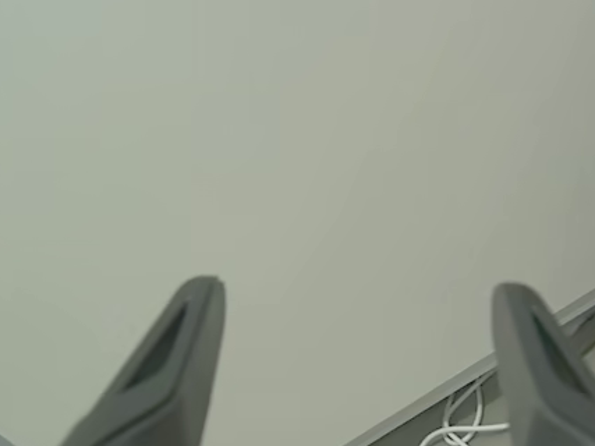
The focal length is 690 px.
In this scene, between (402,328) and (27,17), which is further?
(402,328)

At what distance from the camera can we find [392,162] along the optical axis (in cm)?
75.1

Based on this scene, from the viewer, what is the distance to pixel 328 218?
2.583ft

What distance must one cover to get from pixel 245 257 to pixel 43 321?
283 mm

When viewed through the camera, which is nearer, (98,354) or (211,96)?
(211,96)

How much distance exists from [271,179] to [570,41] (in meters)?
0.35

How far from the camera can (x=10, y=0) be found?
2.381 ft

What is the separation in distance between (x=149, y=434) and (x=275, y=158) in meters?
0.69

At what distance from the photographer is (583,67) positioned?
2.248 ft

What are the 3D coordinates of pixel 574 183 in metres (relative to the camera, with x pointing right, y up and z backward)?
(0.307, 0.044, -0.737)

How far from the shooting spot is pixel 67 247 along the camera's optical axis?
841 millimetres

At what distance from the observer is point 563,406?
0.246ft

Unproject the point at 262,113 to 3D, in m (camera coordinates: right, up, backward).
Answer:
(-0.037, 0.116, -0.744)

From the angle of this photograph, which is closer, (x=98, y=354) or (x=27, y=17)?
(x=27, y=17)

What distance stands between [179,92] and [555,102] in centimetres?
39.7

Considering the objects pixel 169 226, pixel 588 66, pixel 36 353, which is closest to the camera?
pixel 588 66

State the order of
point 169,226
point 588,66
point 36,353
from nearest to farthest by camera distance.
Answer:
point 588,66 → point 169,226 → point 36,353

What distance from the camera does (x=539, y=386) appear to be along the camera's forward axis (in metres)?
0.08

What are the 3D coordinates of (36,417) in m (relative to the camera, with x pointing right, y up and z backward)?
(-0.362, -0.272, -0.965)

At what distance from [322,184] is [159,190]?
186mm

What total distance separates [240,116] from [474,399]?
0.51 metres

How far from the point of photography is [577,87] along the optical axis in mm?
694

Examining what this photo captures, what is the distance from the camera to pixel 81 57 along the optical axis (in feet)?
2.43
